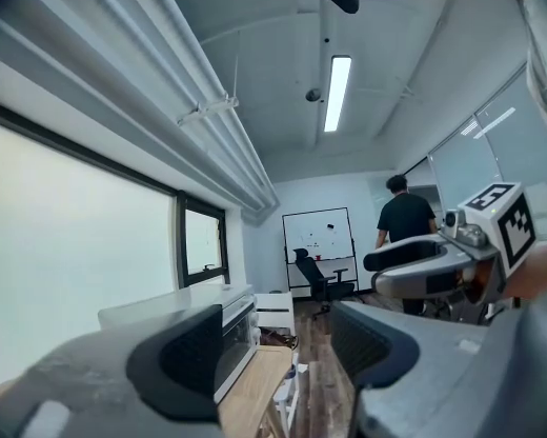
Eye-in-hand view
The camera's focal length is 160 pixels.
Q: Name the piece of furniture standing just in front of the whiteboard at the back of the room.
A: A black office chair
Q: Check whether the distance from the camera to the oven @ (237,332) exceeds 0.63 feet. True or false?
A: True.
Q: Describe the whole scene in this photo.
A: A wide-angle view from a gripper shows a white-walled room with pipes along the ceiling and a bright strip light. A person in a dark shirt stands on the right with their back to the camera, near another gripper-like device bearing a black-and-white marker. Further back are a black office chair and a whiteboard, with a white appliance and a wooden surface closer on the left.
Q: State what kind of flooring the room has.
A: Brown wood-look planks
